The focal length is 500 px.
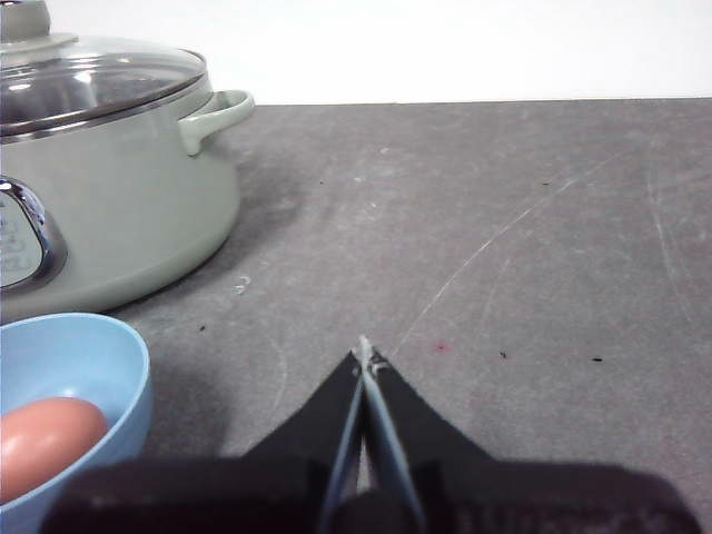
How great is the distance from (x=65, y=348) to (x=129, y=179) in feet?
0.347

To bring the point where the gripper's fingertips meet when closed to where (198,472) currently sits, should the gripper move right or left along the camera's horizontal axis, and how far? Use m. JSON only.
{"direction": "left", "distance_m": 0.018}

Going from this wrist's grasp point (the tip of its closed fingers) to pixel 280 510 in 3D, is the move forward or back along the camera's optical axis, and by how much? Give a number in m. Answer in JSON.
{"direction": "back", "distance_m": 0.081}

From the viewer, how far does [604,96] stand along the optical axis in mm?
690

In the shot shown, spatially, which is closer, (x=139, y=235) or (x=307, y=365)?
(x=307, y=365)

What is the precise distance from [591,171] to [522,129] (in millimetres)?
139

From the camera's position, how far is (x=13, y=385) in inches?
10.38

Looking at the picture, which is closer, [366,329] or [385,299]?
[366,329]

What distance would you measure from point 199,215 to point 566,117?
1.609ft

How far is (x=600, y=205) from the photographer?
1.454ft

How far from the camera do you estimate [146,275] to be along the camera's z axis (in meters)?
0.337

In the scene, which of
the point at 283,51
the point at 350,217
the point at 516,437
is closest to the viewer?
the point at 516,437

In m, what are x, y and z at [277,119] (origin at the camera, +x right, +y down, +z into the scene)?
(-0.124, -0.207, 0.713)

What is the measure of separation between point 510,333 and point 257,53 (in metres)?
0.614

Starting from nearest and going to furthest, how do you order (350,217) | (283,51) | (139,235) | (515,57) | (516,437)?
(516,437) < (139,235) < (350,217) < (515,57) < (283,51)

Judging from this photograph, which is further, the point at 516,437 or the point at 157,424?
the point at 157,424

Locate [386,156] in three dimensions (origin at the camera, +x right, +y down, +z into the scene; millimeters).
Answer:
(25, -126, 574)

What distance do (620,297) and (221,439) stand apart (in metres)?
0.265

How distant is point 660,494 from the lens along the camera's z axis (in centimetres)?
5.5

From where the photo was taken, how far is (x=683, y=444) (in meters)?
0.242

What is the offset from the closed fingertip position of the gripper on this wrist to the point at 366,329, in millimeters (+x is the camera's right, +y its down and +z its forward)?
(1, 16, 193)

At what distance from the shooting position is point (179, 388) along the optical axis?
29.4 cm

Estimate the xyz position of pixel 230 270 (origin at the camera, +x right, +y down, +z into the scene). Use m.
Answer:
(-0.105, 0.004, 0.394)

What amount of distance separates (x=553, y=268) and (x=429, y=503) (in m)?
0.331

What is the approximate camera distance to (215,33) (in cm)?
74.2

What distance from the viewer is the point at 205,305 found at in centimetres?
35.9

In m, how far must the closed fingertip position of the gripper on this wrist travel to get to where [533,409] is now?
0.166
